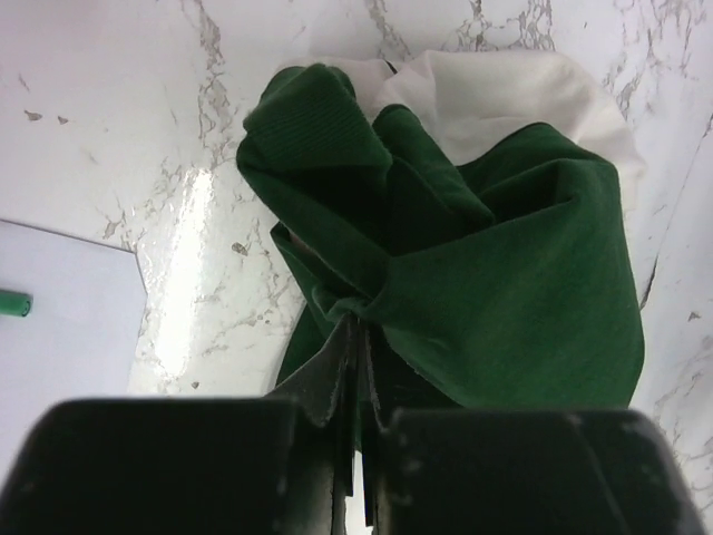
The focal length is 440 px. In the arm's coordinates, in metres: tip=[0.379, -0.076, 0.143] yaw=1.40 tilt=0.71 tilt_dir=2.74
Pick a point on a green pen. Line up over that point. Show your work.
Green pen: pixel (13, 303)
Spot straight below the gripper: (320, 260)
Gap right in the picture: about -0.172 m
Gap up in the picture: about -0.016 m
Picture right, in the arm's axes = (cos(yaw), sin(yaw)) = (cos(1.40), sin(1.40)) = (0.170, 0.985)
Picture up, in the arm's axes = (-sin(yaw), cos(yaw)) = (-0.985, 0.170)
Move = gap right * picture right + gap up * picture up = -0.172 * (0.170, 0.985) + (-0.016) * (-0.985, 0.170) = (-0.013, -0.172) m
Goal = tip + move = (0.379, -0.076) + (-0.013, -0.172) = (0.366, -0.248) m
Length of the move = sqrt((-0.013)^2 + (-0.172)^2) = 0.172 m
Lined up before the move (within 0.02 m)? 0.172 >= 0.02, so no
